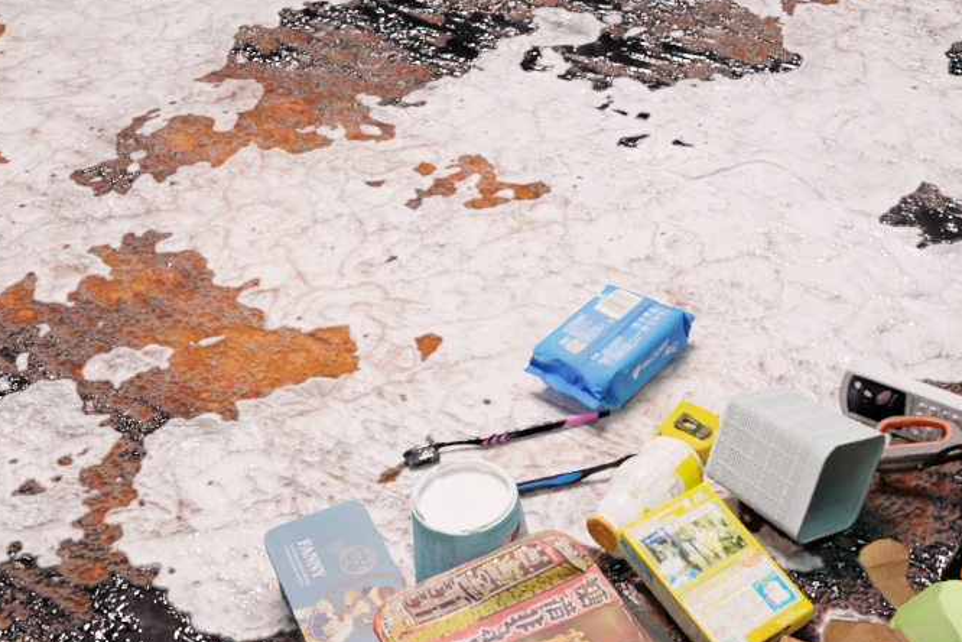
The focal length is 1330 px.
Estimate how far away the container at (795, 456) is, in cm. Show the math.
Opposite edges: (720, 427), (864, 500)
Real size ≈ 13.3 cm
Size in pixels = √((864 − 720)² + (500 − 427)²) = 161 px
Distance = focal length × real size ÷ size in pixels = 1330 × 13.3 ÷ 161 = 109.9 cm
